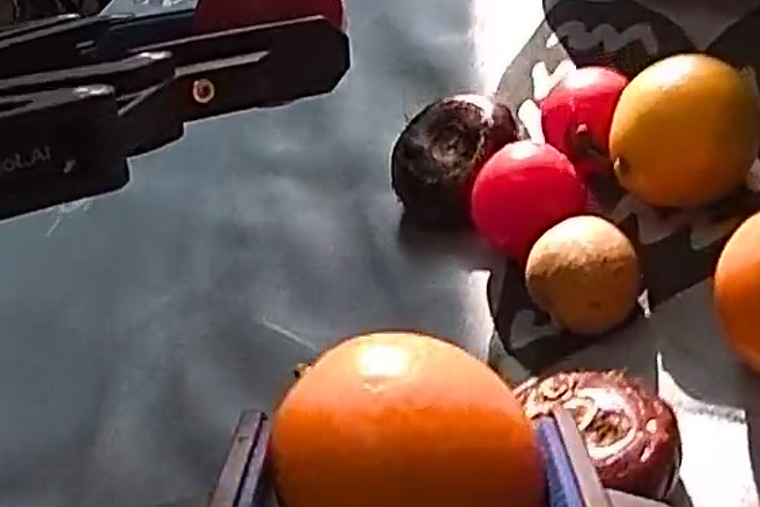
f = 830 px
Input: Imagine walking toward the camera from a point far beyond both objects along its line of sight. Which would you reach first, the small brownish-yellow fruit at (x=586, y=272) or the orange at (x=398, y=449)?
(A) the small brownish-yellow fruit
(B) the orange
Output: A
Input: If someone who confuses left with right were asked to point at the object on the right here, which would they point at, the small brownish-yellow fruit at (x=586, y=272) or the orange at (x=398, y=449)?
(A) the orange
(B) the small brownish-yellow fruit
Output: A
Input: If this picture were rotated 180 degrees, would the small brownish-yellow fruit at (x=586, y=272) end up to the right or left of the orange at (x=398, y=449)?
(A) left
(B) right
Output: A
